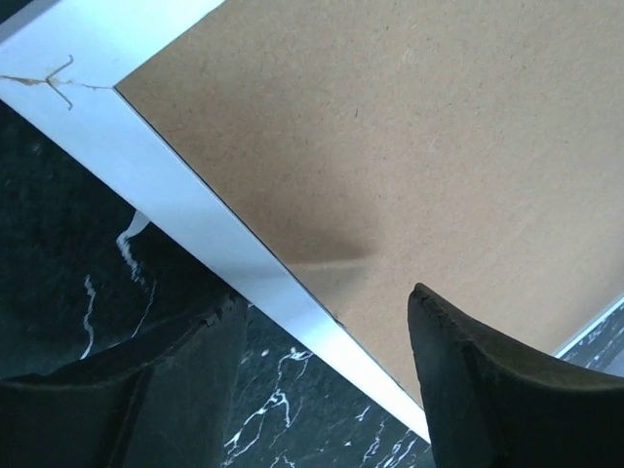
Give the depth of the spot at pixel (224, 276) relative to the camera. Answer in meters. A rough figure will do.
It's 0.14 meters away.
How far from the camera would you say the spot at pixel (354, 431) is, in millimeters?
280 millimeters from the camera.
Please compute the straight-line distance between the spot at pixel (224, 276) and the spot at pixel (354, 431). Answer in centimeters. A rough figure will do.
19 centimeters
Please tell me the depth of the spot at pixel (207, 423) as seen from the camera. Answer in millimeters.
I'd estimate 100 millimeters.
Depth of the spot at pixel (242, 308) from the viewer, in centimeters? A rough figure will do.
Maybe 14 centimeters.
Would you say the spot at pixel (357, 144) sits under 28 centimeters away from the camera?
yep
